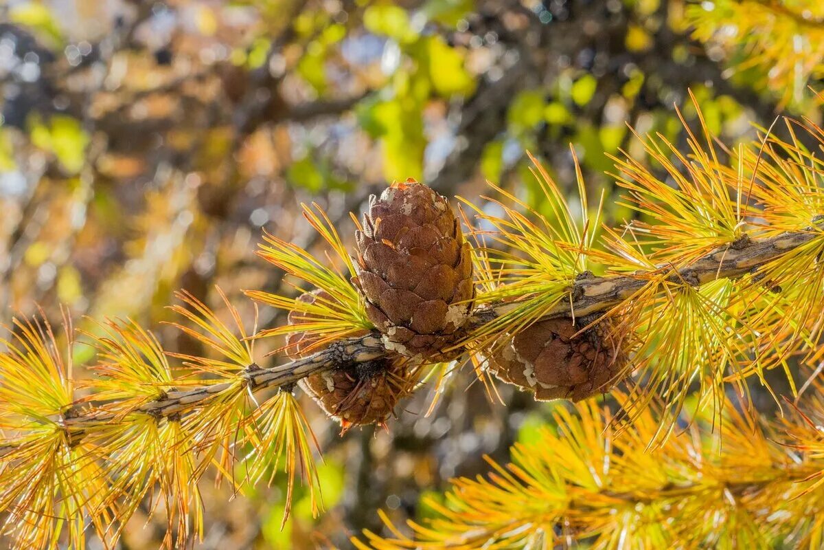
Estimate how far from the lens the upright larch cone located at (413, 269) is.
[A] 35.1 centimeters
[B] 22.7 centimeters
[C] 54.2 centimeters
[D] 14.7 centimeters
B
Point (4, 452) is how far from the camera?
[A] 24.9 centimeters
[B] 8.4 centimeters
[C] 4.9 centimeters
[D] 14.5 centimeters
A
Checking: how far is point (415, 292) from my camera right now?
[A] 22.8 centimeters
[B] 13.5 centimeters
A
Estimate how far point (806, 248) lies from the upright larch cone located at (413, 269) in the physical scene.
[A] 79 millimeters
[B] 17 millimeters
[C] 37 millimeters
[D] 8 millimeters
A
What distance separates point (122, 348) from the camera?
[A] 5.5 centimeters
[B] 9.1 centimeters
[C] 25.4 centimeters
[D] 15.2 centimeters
C
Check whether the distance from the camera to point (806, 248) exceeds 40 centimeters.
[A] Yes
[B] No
B
